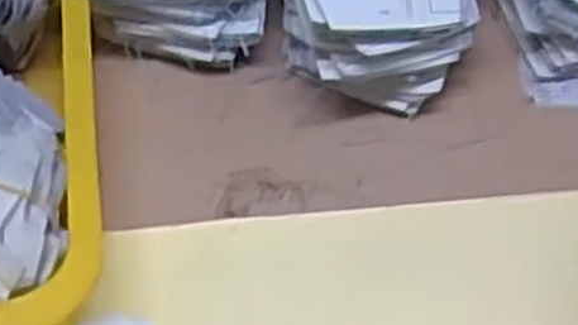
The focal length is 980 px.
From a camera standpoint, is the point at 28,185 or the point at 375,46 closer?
the point at 28,185

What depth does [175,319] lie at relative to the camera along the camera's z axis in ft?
1.384

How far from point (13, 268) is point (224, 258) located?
0.290ft

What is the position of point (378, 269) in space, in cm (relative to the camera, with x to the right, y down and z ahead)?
(3.9, 4.7, 43.0)

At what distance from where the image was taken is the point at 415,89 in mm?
480

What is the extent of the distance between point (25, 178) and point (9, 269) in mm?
37

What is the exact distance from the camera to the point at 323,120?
0.487m

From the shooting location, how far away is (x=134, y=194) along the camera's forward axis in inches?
17.78

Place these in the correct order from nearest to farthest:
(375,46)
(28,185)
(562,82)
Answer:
(28,185)
(375,46)
(562,82)

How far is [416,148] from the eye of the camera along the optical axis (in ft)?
1.551

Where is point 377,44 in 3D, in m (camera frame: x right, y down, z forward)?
(0.042, -0.055, 0.456)

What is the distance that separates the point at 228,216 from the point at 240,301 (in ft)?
0.142

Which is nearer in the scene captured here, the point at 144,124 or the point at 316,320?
the point at 316,320

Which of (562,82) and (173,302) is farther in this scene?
(562,82)

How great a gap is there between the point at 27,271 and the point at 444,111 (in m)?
0.211

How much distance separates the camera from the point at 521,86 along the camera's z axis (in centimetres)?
49.5

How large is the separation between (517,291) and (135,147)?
7.37 inches

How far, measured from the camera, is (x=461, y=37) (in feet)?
1.553

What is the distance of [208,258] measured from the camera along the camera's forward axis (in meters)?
0.438

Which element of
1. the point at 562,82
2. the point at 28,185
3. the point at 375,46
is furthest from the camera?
the point at 562,82

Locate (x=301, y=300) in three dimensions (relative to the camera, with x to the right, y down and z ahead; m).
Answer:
(0.006, 0.059, 0.425)

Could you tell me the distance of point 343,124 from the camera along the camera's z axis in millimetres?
486

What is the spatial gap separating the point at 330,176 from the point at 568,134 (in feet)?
0.394
